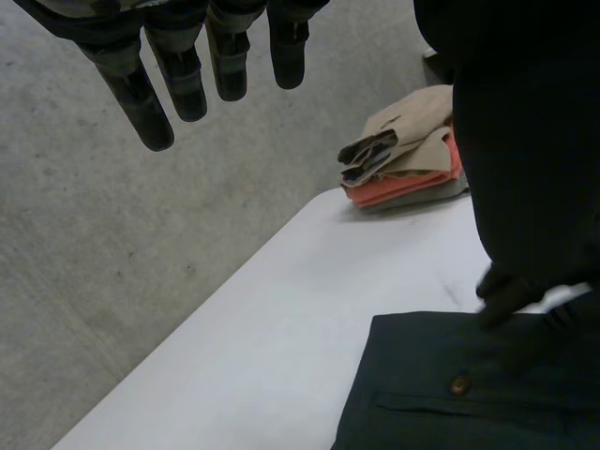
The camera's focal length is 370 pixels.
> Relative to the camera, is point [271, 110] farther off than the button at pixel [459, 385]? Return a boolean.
True
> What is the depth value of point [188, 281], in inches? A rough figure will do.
29 inches
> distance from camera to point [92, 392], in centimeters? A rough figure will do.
60 centimeters
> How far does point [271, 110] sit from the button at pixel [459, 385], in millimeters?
800 millimeters
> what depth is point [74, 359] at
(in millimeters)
590 millimeters
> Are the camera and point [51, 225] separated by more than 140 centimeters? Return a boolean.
False
